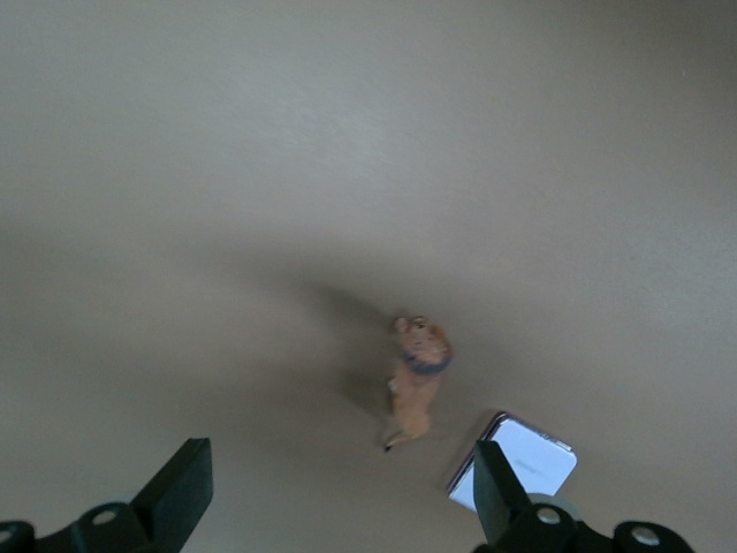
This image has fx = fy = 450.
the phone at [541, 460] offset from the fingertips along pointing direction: 20.2cm.
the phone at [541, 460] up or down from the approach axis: Down.
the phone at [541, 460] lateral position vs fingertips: 15.3cm right.
